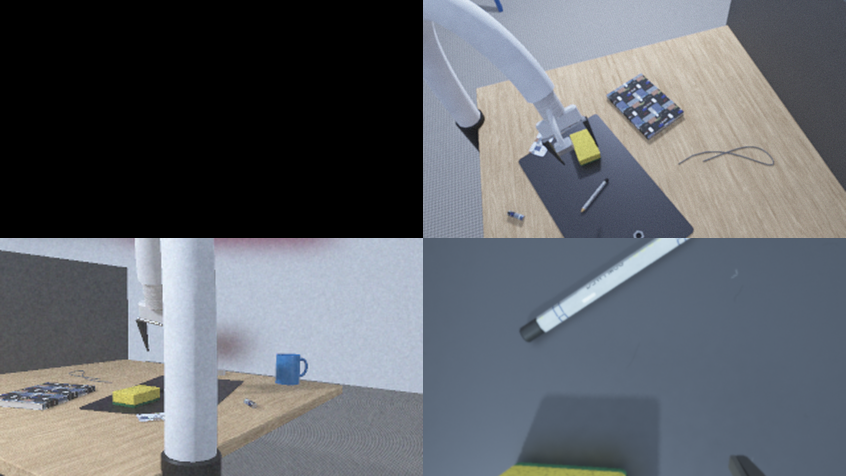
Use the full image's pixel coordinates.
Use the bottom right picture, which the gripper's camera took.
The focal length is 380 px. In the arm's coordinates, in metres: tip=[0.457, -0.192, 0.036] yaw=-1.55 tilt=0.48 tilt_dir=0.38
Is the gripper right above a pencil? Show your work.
Pencil: at (613, 277)
Spot straight below the gripper: (607, 414)
Offset right in the image ≈ 0.008 m
Offset up in the image ≈ 0.077 m
Image right, in the arm's axes = (cos(yaw), sin(yaw)) = (cos(-1.55), sin(-1.55)) = (0.021, -1.000)
Image up, in the arm's axes = (-sin(yaw), cos(yaw)) = (1.000, 0.021)
Move = offset right × image right + offset up × image up = 0.008 × (0.021, -1.000) + 0.077 × (1.000, 0.021) = (0.077, -0.006) m
Target = tip + move = (0.457, -0.192) + (0.077, -0.006) = (0.534, -0.198) m
Distance to move = √(0.077² + (-0.006)²) = 0.077 m
Lined up (within 0.02 m)? 0.077 ≥ 0.02, so no
